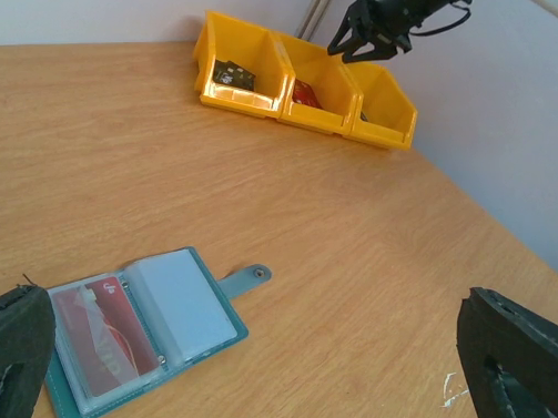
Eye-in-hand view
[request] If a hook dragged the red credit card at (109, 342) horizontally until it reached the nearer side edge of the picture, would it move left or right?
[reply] Left.
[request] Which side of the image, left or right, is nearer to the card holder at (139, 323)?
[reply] Left.
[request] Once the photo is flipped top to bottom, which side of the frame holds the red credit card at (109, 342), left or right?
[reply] Left.
